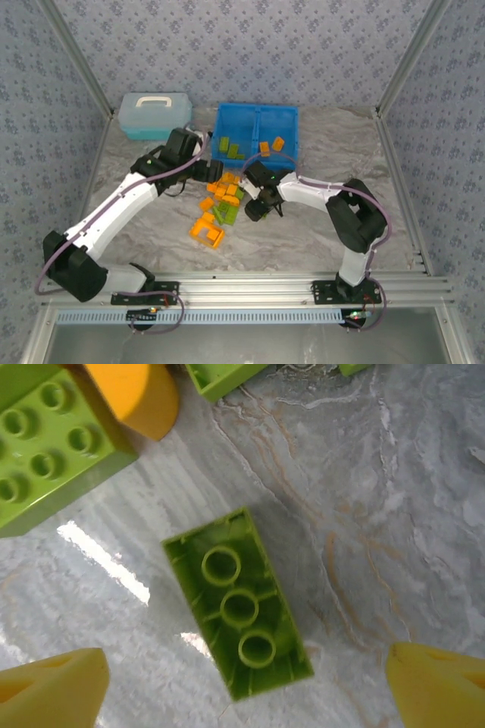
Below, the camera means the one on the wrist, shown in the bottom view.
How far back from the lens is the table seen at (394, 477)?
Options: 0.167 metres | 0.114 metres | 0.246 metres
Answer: 0.114 metres
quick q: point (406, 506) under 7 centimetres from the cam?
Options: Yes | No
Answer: No
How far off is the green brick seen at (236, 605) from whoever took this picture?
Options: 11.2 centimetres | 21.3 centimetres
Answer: 11.2 centimetres
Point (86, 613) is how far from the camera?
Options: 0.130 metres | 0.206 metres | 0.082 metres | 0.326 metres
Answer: 0.130 metres
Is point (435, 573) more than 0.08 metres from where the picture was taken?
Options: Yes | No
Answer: Yes
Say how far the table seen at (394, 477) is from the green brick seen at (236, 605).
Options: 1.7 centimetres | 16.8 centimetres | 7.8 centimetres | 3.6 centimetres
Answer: 7.8 centimetres
